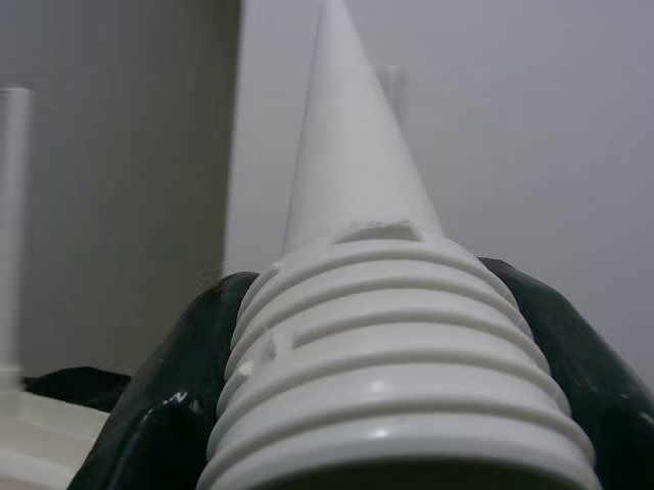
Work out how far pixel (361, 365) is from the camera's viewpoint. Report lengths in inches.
2.2 inches
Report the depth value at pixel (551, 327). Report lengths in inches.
2.6 inches
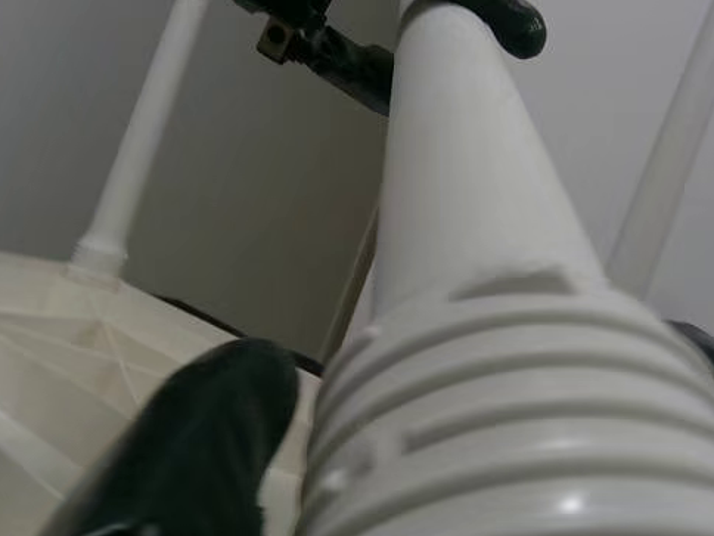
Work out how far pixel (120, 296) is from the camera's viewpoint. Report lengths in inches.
24.0 inches
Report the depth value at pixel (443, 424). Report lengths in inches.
2.3 inches
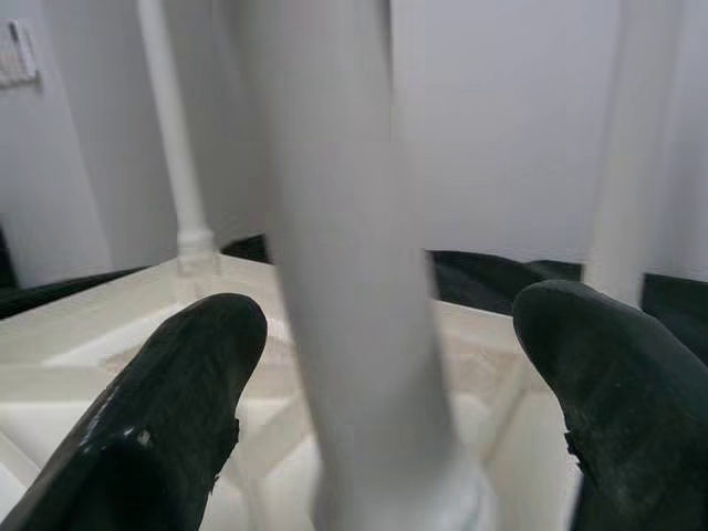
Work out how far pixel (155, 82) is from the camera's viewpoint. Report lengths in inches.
19.0 inches
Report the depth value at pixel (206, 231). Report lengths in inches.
21.8 inches
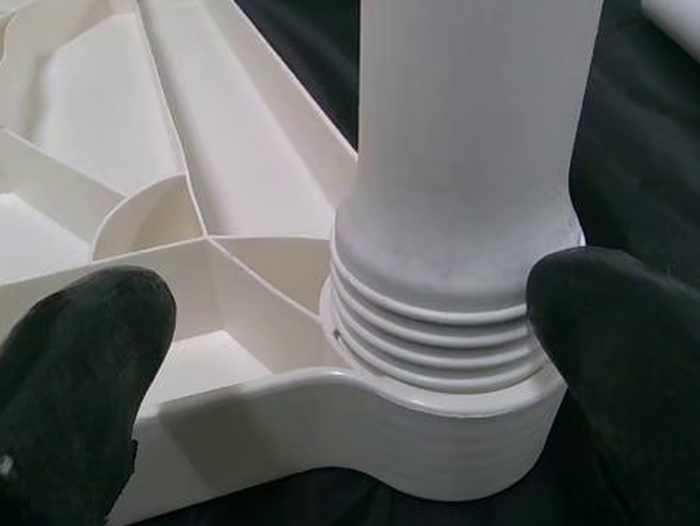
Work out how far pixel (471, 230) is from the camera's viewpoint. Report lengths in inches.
4.0 inches
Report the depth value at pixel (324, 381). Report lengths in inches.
4.7 inches
